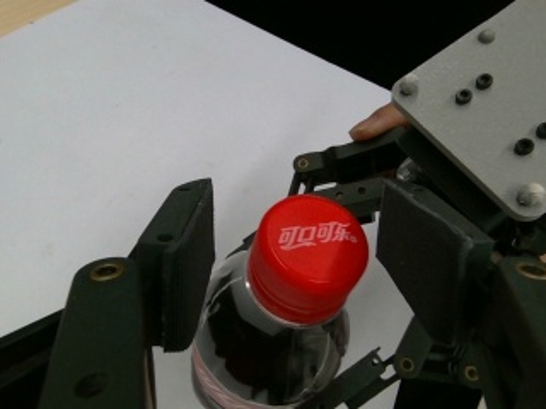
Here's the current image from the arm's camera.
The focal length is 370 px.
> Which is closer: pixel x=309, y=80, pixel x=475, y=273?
pixel x=475, y=273
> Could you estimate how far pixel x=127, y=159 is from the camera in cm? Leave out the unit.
33.6
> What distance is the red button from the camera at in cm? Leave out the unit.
no red button in this image
